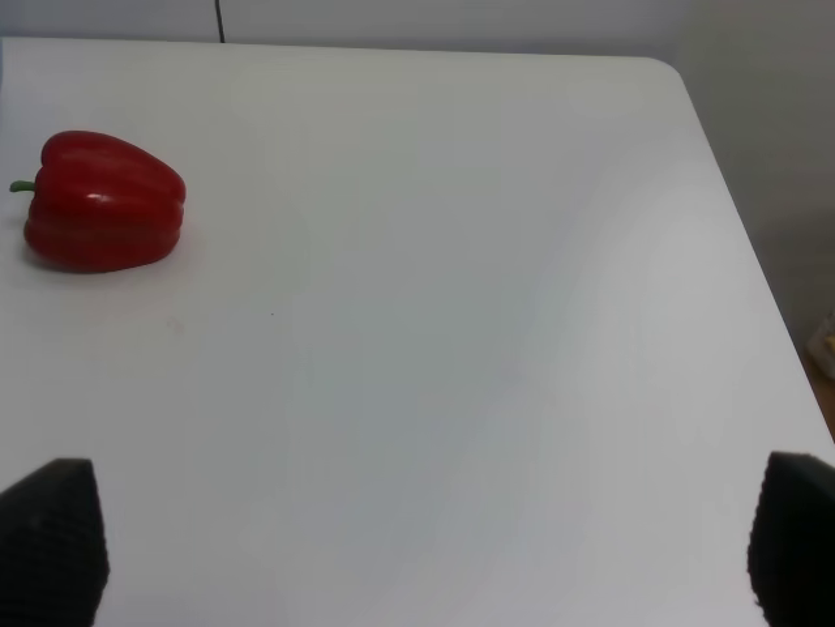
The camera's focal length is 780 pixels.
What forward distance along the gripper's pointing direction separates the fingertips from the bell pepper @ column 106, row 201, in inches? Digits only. 13.7
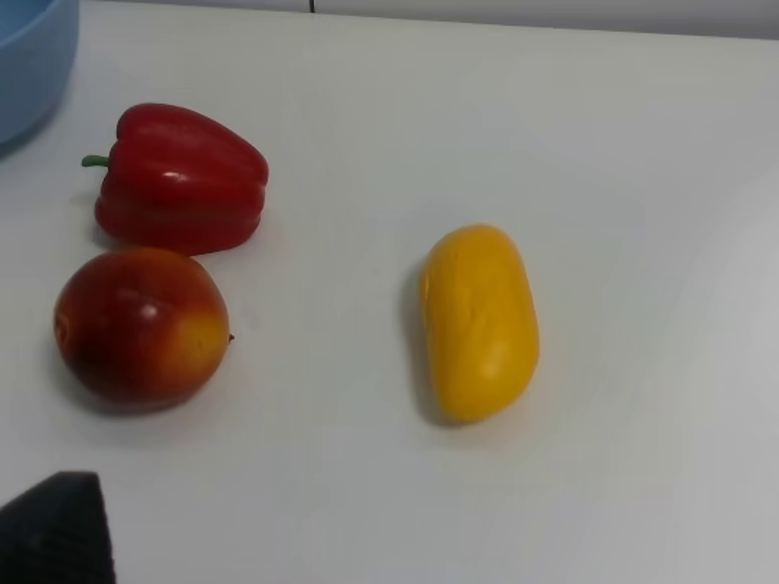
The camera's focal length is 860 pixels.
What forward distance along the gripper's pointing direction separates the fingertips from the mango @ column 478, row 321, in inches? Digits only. 11.7
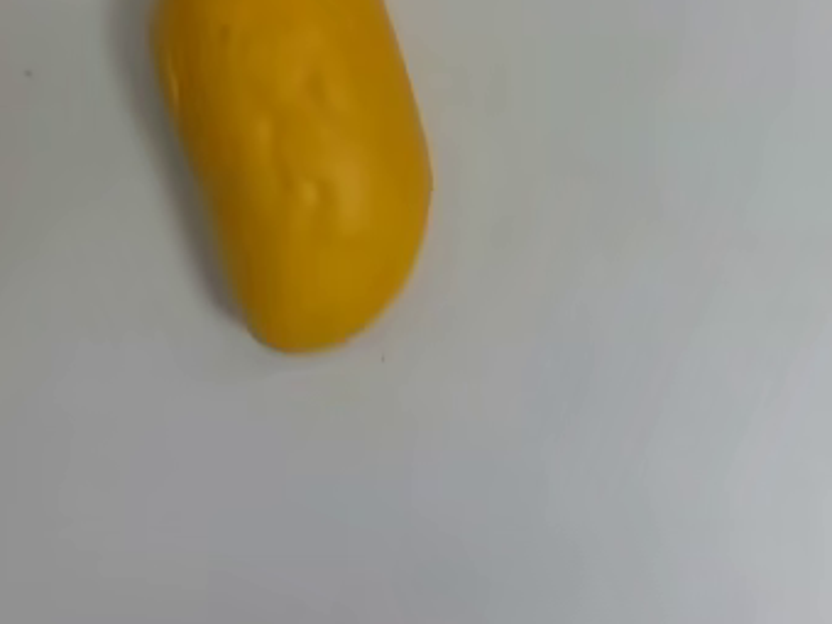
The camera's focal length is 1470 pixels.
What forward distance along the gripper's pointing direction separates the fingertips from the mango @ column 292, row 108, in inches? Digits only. 9.1
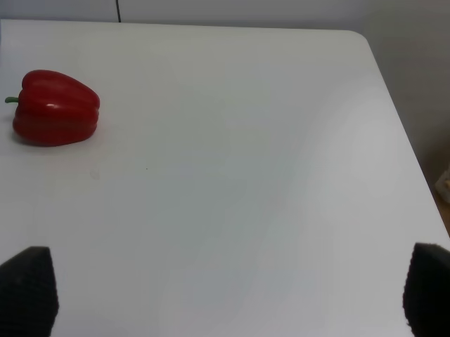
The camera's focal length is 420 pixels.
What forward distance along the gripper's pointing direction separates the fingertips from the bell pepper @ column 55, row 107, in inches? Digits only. 13.7
